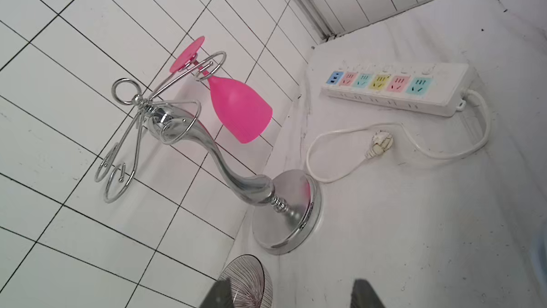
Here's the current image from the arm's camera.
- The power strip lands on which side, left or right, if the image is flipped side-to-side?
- left
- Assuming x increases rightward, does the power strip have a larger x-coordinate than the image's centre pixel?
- yes
